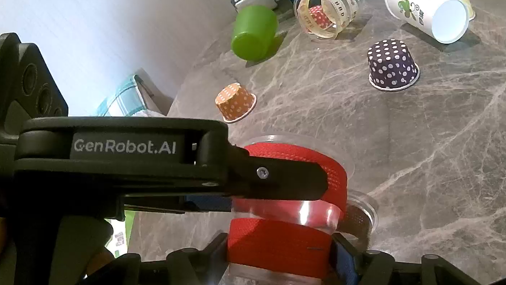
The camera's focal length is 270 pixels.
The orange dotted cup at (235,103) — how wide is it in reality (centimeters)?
about 4.0cm
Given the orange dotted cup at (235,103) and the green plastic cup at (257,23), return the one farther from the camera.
the green plastic cup
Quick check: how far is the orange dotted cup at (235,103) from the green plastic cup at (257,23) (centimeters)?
about 15.6cm
